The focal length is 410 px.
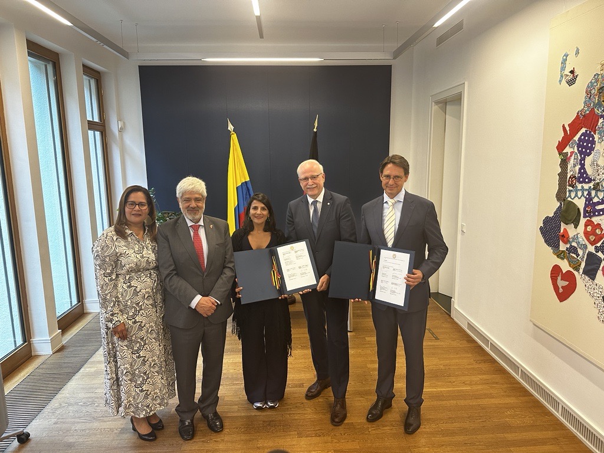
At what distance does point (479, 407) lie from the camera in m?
2.88

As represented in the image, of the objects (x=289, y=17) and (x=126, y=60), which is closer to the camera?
(x=289, y=17)

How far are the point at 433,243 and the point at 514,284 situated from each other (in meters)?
1.22

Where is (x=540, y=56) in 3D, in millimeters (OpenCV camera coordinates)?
(1676, -1195, 2889)

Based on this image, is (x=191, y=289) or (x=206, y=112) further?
(x=206, y=112)

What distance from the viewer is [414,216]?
8.06ft

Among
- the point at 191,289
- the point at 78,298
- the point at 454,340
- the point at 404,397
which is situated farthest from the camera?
the point at 78,298

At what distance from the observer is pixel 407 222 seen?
2.45m

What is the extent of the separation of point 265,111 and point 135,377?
4.03m

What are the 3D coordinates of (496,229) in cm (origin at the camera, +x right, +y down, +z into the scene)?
(166, 2, 351)

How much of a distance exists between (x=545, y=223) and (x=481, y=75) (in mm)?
1670

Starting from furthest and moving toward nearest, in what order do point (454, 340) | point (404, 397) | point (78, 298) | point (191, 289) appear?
point (78, 298) → point (454, 340) → point (404, 397) → point (191, 289)

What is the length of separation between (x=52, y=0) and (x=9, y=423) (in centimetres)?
368

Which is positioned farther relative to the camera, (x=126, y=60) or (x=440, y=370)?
(x=126, y=60)

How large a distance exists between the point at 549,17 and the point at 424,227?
174 centimetres

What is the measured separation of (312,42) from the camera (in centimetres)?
542

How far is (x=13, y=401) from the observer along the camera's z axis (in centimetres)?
303

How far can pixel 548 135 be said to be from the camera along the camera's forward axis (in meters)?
2.73

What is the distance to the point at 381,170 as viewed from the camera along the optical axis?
2.52m

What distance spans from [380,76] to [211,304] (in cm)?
437

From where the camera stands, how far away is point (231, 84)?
5.54 metres

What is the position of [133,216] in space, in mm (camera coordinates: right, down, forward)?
(-975, -60, 2373)

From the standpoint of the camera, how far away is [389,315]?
2.60 meters
